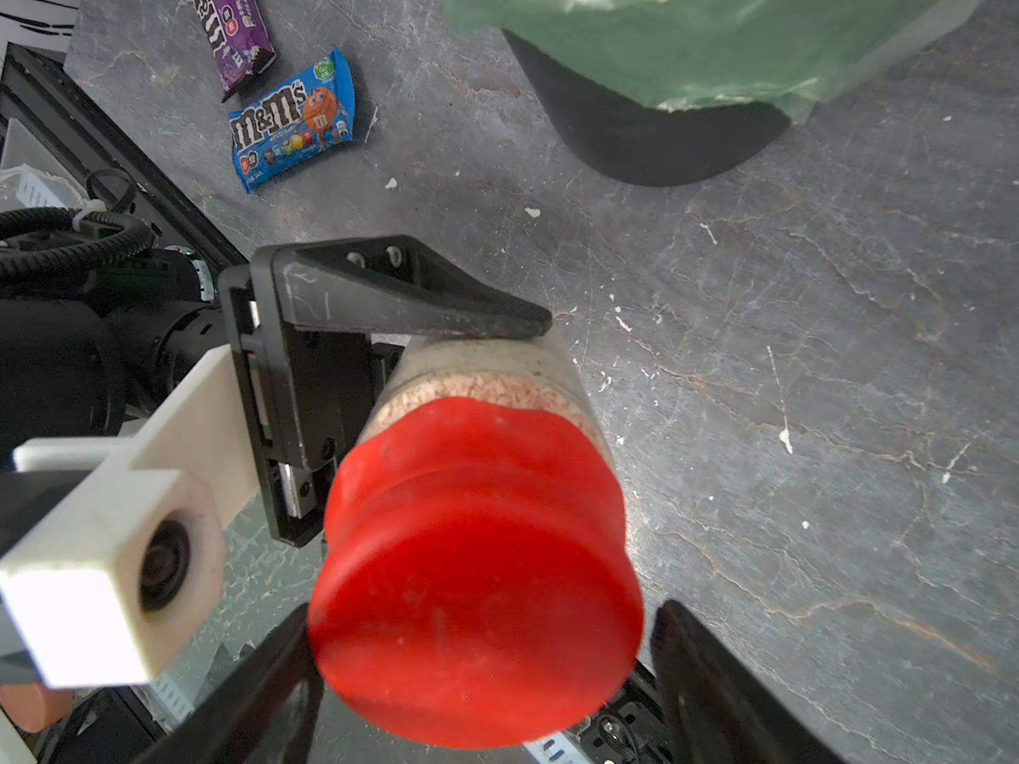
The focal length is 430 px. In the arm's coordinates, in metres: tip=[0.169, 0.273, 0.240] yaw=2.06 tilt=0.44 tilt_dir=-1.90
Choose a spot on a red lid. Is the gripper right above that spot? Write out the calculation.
Red lid: at (474, 595)
Spot straight below the gripper: (493, 624)
Gap right in the image ≈ 0.002 m
Gap up in the image ≈ 0.019 m
Image right, in the arm's axes = (cos(yaw), sin(yaw)) = (cos(2.06), sin(2.06)) = (-0.470, 0.883)
Image up, in the arm's axes = (-sin(yaw), cos(yaw)) = (-0.883, -0.470)
Move = gap right × image right + gap up × image up = 0.002 × (-0.470, 0.883) + 0.019 × (-0.883, -0.470) = (-0.018, -0.007) m
New position = tip + move = (0.169, 0.273) + (-0.018, -0.007) = (0.151, 0.266) m
Length of the move = √((-0.018)² + (-0.007)²) = 0.019 m
Lined up (within 0.02 m)? 0.019 < 0.02, so yes
